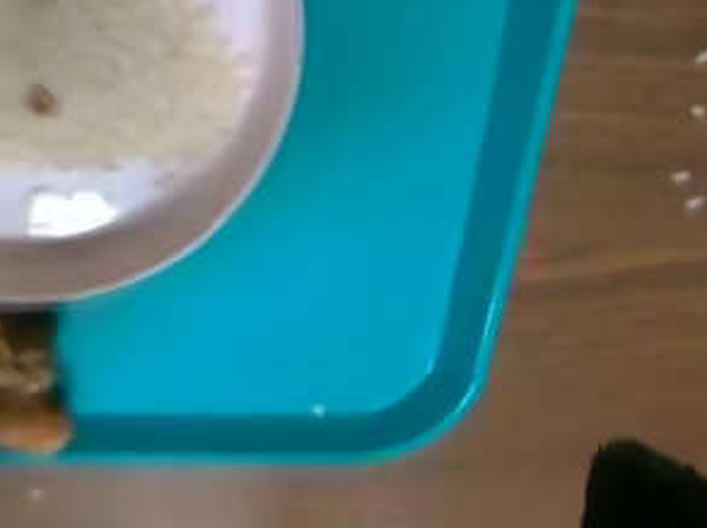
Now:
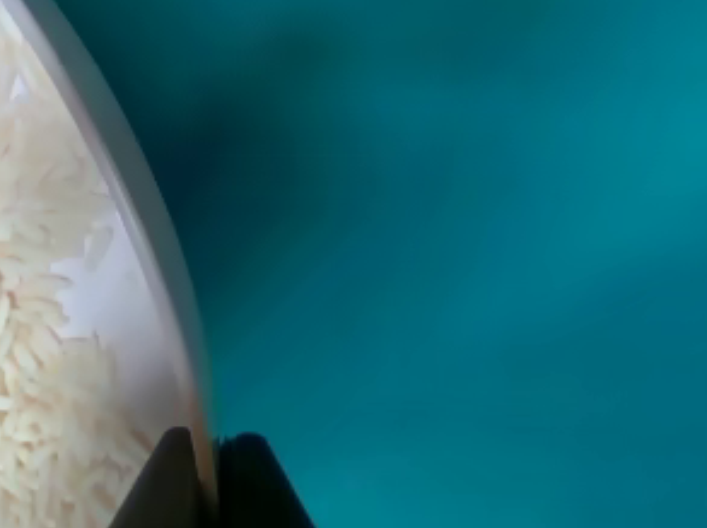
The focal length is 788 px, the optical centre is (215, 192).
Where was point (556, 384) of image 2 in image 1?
[358, 8]
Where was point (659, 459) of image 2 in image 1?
[418, 48]
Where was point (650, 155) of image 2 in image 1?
out of view
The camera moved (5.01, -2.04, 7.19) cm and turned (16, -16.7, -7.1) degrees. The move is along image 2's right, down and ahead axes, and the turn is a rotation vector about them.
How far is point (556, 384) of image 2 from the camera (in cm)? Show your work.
Match in image 1: (358, 8)
Lens distortion: small
Corrected for the turn = (358, 8) rotated by (-16, 16.7, 7.1) degrees = (621, 261)
Parallax in y = 261 − 384 = -123 px
Pixels from centre = 261 − 192 = 69 px
Depth = (focal length × move down − pixels from centre × move ahead) ÷ parallax = (788 × (-2.04) − 69 × 7.19) ÷ (-123) = (-1607.52 − 496.11) ÷ (-123) = -2103.63 ÷ (-123) = 17.1 cm
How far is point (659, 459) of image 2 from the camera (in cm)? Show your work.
Match in image 1: (418, 48)
Lens distortion: small
Corrected for the turn = (418, 48) rotated by (-16, 16.7, 7.1) degrees = (694, 312)
Parallax in y = 312 − 459 = -147 px
Pixels from centre = 312 − 192 = 120 px
Depth = (focal length × move down − pixels from centre × move ahead) ÷ parallax = (788 × (-2.04) − 120 × 7.19) ÷ (-147) = (-1607.52 − 862.8) ÷ (-147) = -2470.32 ÷ (-147) = 16.8 cm
